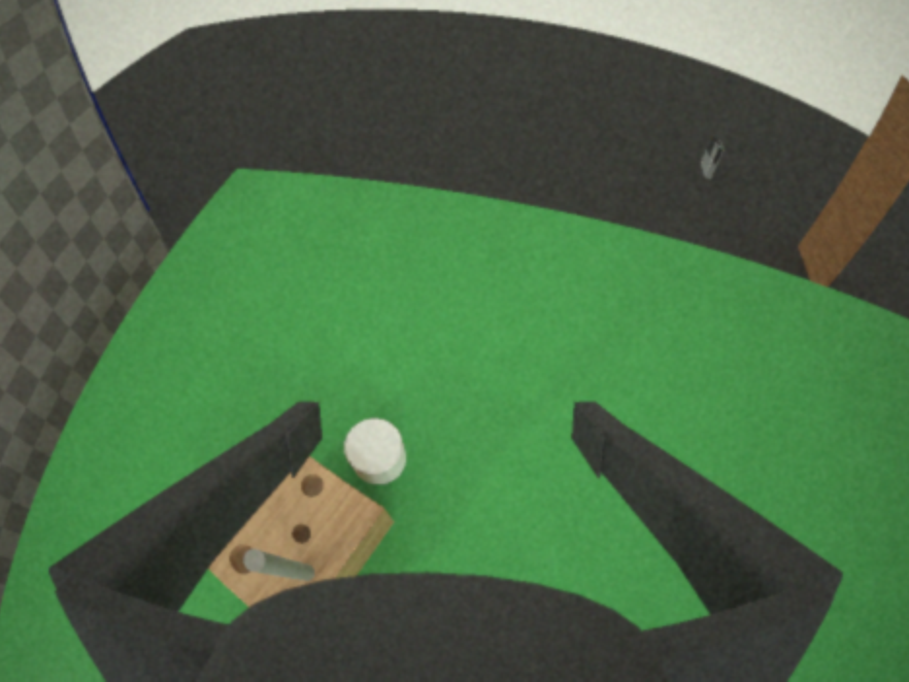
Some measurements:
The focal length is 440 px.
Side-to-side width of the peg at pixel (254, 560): 9 mm
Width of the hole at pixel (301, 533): 11 mm
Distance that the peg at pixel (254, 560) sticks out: 69 mm
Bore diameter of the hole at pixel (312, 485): 13 mm
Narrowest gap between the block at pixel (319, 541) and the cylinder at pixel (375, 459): 12 mm
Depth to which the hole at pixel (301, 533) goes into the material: 12 mm
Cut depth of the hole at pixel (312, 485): 8 mm
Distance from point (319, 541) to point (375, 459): 62 mm
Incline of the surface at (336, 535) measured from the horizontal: 0 degrees
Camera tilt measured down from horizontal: 57 degrees
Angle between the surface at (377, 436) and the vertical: 90 degrees
